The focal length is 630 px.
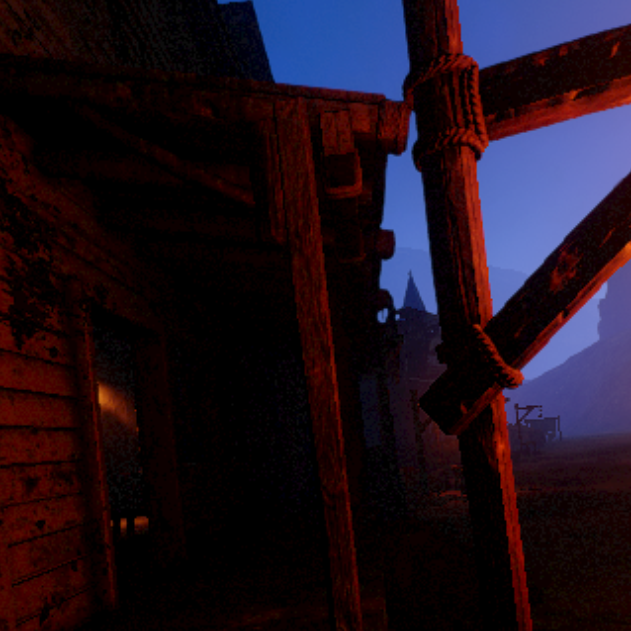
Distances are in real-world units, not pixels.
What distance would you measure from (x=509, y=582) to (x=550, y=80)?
148 centimetres

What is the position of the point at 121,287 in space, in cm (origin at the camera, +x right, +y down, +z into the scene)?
(-165, -18, 572)

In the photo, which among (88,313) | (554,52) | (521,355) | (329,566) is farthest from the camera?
(88,313)

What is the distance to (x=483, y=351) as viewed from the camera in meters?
1.74

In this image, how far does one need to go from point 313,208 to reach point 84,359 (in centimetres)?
223

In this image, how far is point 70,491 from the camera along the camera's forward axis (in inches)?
161

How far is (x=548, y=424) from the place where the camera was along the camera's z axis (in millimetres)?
54953

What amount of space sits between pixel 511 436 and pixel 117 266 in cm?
4596

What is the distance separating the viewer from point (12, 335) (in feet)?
12.6

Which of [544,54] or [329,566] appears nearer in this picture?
[544,54]

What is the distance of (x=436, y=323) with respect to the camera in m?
38.0

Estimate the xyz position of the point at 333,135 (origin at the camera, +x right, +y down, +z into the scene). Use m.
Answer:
(0.10, -0.84, 3.31)

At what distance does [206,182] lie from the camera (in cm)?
329

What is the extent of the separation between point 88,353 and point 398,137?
2.58m

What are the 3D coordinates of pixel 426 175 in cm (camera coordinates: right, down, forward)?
(35, -41, 205)

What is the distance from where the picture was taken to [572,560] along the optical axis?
27.0 feet

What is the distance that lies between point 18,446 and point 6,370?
43cm

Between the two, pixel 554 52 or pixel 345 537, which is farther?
pixel 345 537

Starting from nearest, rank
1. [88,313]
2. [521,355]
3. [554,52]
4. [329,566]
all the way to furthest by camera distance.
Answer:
[521,355]
[554,52]
[329,566]
[88,313]

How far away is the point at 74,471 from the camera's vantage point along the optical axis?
167 inches

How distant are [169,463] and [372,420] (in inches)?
1156

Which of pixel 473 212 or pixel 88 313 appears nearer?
pixel 473 212

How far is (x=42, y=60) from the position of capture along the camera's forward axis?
12.1ft
